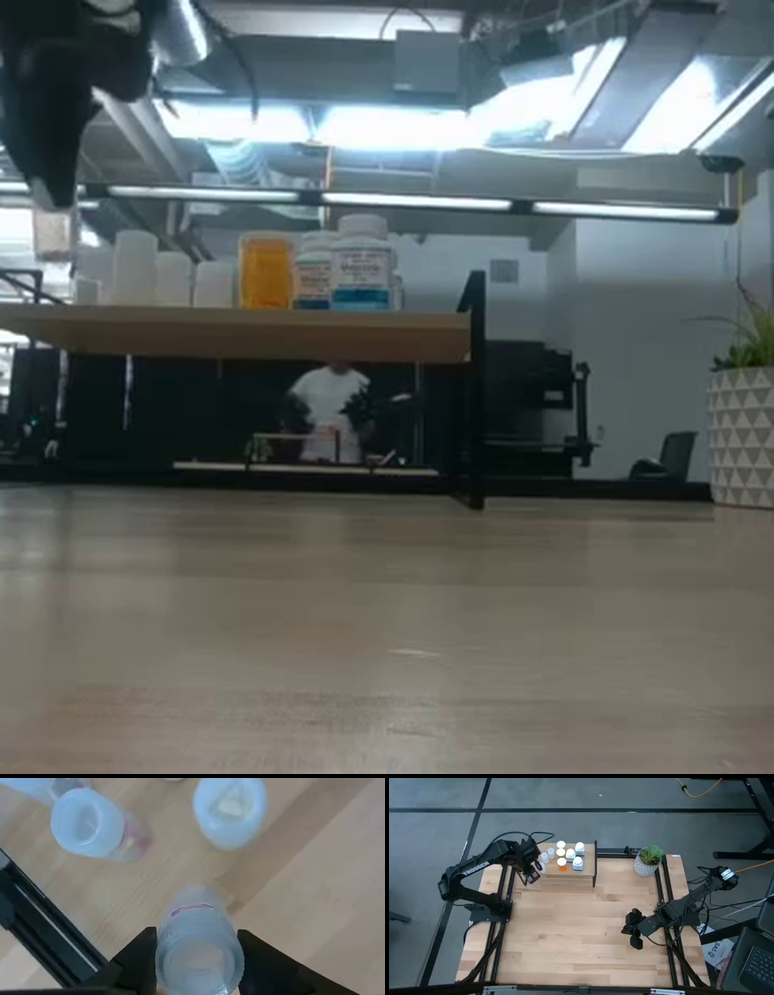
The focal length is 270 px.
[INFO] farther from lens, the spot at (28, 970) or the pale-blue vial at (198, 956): the spot at (28, 970)
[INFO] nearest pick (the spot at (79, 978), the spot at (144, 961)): the spot at (144, 961)
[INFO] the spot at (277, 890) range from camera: 316mm
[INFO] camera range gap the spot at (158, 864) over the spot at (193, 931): 94mm
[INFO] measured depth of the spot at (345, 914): 307mm
